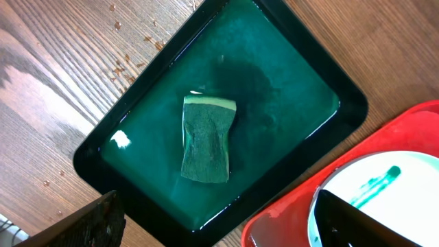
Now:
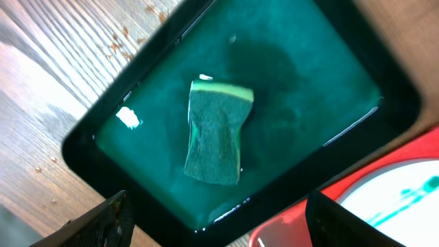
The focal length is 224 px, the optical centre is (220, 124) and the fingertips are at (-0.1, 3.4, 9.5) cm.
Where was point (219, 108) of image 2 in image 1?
[208, 117]
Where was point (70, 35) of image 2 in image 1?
[79, 62]
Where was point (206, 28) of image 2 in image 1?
[194, 53]
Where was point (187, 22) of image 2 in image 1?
[179, 49]
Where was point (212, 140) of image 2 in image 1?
[203, 144]
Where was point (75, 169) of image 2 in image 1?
[84, 177]
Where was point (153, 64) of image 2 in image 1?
[151, 84]
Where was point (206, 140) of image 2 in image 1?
[199, 145]
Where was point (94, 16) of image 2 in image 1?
[100, 47]
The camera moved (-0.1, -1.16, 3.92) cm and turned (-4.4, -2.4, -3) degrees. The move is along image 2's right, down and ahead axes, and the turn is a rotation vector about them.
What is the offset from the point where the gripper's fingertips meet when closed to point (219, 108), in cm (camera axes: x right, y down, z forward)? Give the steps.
In image 1: (208, 117)
Lens distortion: small
With the camera's turn undone = (208, 117) rotated by (4.4, 2.4, 3) degrees = (218, 99)
Disparity in y = 99 - 108 = -9 px, too small to triangulate
Estimated depth: about 19.4 cm
Right of the camera = (x - centre x) * depth / focal length = (219 - 220) * 19.4 / 224 = -0.1 cm
Down from the camera = (y - centre y) * depth / focal length = (108 - 124) * 19.4 / 224 = -1.4 cm
Offset = (right, down, depth) - fingertips = (-0.1, -1.4, 19.4) - (-0.1, 3.4, 9.5) = (0.0, -4.8, 9.9) cm
Between the fingers? no
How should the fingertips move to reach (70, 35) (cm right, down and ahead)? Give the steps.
In image 1: (79, 62)
Lens distortion: small
With the camera's turn undone = (79, 62) rotated by (4.4, 2.4, 3) degrees = (92, 38)
Disparity in x = 92 - 70 = 22 px
Pixels from centre = 92 - 220 = -128 px
Depth = (focal length * move right - pixels from centre * move ahead) / disparity = (224 * (-0.1) - (-128) * 3.92) / 22 = (-22.4 - (-501.76)) / 22 = 479.36 / 22 = 21.8 cm
Right of the camera: about -14.8 cm
Down from the camera: about -8.8 cm
Offset = (right, down, depth) - fingertips = (-14.8, -8.8, 21.8) - (-0.1, 3.4, 9.5) = (-14.7, -12.2, 12.3) cm
Between the fingers? no
